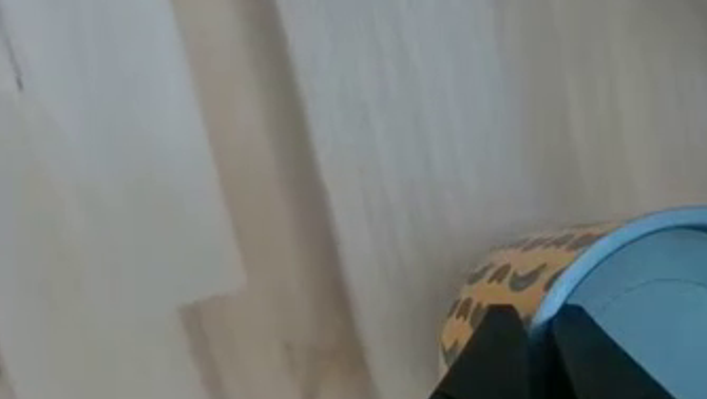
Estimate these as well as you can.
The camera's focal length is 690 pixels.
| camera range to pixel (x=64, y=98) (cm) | 21.0 |
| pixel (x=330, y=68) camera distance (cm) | 17.3 |
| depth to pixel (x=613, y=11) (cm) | 18.2 |
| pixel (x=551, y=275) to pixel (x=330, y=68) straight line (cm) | 8.9 |
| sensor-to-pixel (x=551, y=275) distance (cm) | 10.6 |
